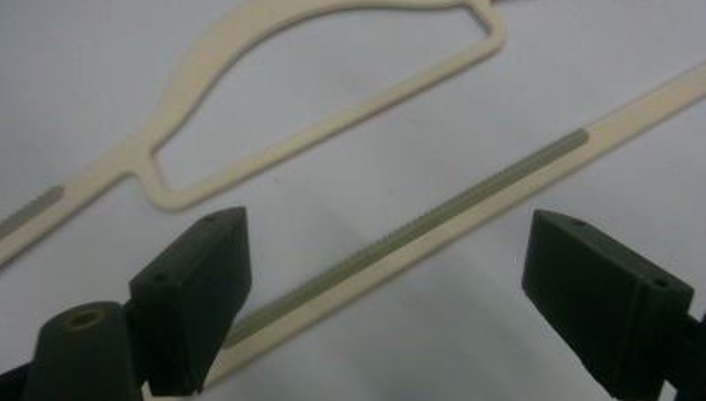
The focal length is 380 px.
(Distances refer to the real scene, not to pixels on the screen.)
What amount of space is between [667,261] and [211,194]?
0.536 feet

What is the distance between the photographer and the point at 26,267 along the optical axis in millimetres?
126

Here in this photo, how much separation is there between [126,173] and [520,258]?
144 mm

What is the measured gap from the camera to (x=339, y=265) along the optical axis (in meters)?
0.126

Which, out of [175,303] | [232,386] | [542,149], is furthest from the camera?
[542,149]

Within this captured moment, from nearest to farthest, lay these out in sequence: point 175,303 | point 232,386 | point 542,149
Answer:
point 175,303 → point 232,386 → point 542,149

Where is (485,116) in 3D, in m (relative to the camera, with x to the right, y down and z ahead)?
(0.052, -0.033, 0.147)

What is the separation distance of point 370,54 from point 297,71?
31mm

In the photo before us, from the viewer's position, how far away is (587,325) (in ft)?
0.249

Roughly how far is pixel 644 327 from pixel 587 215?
0.081 meters

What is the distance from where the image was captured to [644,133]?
0.146m

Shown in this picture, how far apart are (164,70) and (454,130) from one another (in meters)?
0.118

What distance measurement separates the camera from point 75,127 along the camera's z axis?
0.465ft

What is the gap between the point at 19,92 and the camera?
0.477ft

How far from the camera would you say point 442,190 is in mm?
137

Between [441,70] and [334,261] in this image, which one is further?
[441,70]

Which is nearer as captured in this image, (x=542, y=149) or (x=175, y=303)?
(x=175, y=303)

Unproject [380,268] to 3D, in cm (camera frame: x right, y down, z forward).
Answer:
(0.9, 2.3, 12.7)

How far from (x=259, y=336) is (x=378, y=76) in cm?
10.6

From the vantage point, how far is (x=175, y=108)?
0.144 meters

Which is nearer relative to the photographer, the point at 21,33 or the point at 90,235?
the point at 90,235

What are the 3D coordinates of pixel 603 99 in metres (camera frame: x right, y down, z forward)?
(0.101, -0.041, 0.150)

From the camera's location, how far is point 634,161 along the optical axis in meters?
0.143
